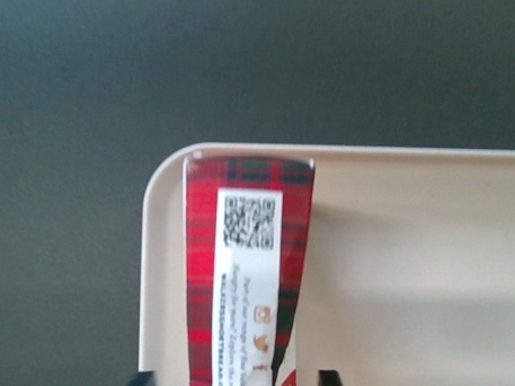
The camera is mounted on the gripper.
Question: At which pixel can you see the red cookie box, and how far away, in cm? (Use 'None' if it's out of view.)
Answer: [245, 341], 12.5 cm

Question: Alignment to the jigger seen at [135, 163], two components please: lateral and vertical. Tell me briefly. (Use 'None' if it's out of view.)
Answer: None

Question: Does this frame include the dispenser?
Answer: no

